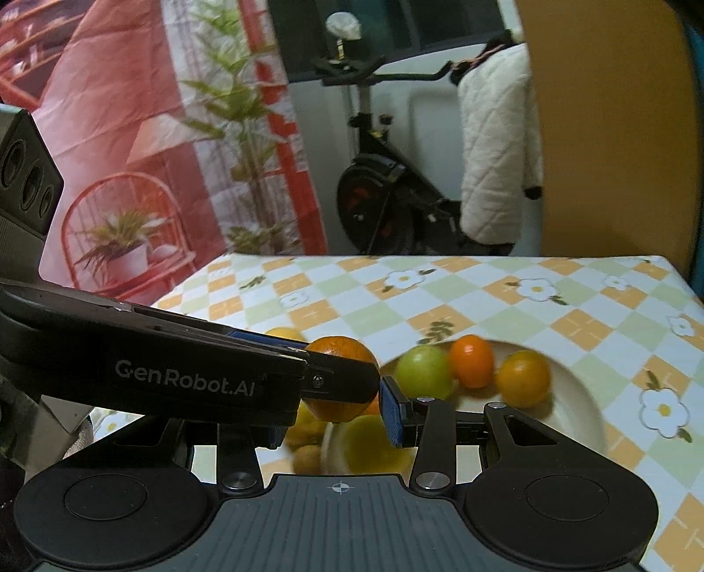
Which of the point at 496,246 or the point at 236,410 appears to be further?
the point at 496,246

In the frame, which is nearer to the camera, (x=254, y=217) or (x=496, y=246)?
(x=496, y=246)

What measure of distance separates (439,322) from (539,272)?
174mm

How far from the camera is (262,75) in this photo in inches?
35.21

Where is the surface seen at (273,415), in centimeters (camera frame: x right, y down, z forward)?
(-1.5, 2.4, 7.0)

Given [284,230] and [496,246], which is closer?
[496,246]

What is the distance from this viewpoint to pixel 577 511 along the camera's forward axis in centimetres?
3.8

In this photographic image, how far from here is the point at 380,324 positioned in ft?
1.18

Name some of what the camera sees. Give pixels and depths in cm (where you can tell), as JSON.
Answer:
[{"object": "orange", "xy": [340, 346]}, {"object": "plate", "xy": [577, 401], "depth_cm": 18.4}, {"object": "small brown fruit", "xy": [307, 458], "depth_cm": 20.7}]

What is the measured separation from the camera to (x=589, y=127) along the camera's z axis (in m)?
0.34

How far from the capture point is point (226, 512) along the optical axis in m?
0.05

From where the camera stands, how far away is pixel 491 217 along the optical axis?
0.70 metres

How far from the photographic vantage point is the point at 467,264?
17.11 inches

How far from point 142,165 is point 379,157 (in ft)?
2.77

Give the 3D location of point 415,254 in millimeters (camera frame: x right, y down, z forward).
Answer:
(314, -220, 1316)

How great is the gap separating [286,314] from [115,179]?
0.78m

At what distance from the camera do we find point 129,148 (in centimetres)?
74.1

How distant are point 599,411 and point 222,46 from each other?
1242 millimetres
